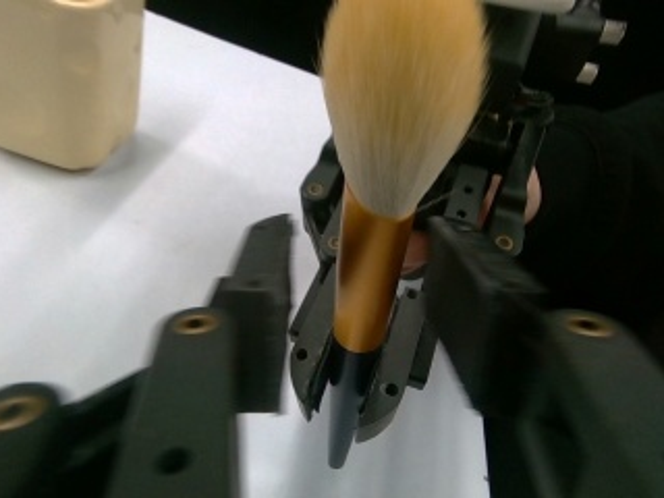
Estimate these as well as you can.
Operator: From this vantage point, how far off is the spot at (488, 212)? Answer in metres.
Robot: 0.151 m
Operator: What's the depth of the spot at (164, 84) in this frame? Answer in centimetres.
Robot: 39.9 cm
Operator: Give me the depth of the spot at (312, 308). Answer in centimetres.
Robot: 12.8 cm
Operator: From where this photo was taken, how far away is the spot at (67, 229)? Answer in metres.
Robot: 0.259 m
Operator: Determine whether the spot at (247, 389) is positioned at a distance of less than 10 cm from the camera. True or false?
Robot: true
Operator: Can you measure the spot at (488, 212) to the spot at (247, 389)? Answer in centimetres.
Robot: 10.3 cm
